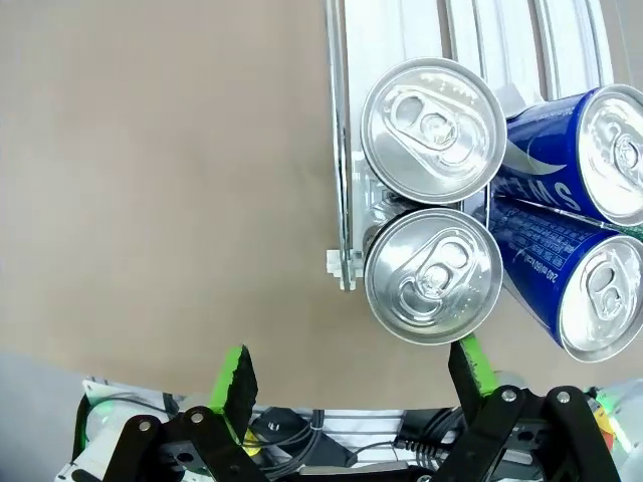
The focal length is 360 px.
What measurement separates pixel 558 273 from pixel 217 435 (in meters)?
0.128

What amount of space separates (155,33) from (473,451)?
325 mm

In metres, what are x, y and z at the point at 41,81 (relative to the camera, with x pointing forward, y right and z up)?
(0.256, -0.276, 0.162)

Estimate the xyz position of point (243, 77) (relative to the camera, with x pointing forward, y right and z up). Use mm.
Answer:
(239, -56, 120)

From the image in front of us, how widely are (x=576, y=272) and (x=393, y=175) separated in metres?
0.075

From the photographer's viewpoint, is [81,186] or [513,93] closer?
[513,93]

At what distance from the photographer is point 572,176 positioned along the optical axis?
0.104 m

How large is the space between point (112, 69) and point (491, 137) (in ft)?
0.962

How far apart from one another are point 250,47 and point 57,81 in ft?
0.654

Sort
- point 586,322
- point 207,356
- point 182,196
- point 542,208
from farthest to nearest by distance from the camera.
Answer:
point 207,356 → point 182,196 → point 542,208 → point 586,322

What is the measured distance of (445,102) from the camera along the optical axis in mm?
116

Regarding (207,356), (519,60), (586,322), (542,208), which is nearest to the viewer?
(586,322)

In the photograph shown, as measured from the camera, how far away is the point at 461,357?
12.9 cm

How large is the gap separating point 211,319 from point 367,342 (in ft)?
0.411

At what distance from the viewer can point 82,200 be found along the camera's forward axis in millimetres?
274

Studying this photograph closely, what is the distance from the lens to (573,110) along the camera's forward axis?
101mm

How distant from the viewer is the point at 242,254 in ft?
0.876

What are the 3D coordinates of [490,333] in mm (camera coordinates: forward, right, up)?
(260, 133, -69)

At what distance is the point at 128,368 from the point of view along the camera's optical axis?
30.5 centimetres

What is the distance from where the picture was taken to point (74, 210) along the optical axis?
27.8 cm

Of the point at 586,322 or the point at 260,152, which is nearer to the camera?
the point at 586,322

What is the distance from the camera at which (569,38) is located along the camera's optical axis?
0.197m

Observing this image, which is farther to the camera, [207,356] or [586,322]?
[207,356]
